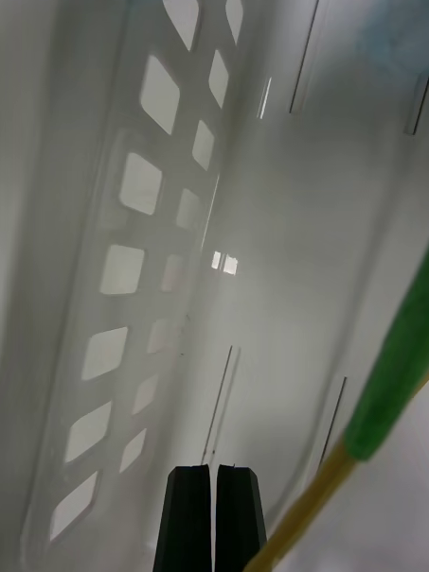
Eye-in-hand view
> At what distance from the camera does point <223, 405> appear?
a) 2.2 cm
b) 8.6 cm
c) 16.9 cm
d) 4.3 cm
c
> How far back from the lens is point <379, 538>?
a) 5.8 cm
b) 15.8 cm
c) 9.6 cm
b
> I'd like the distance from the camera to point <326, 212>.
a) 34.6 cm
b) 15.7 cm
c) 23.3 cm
b
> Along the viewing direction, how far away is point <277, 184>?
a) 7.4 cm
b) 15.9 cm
b
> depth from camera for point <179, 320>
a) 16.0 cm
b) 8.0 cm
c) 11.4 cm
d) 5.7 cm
a
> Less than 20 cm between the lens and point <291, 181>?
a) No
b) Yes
b
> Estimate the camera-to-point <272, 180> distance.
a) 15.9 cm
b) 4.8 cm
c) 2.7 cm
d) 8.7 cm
a
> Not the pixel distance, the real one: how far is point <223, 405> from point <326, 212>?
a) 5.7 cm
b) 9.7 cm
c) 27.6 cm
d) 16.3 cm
b
